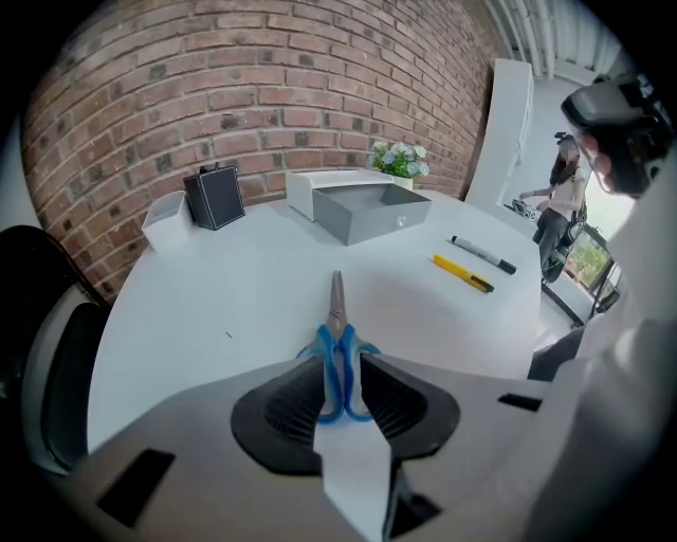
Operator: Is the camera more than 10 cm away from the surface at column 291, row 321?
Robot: yes
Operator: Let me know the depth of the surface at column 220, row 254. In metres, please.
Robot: about 0.221 m
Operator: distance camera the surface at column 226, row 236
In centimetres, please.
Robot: about 26.5 cm
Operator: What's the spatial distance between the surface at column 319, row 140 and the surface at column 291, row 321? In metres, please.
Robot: about 0.508 m
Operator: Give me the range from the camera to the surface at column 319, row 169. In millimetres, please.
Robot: about 453 mm
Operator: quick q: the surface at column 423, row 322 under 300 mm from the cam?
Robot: yes
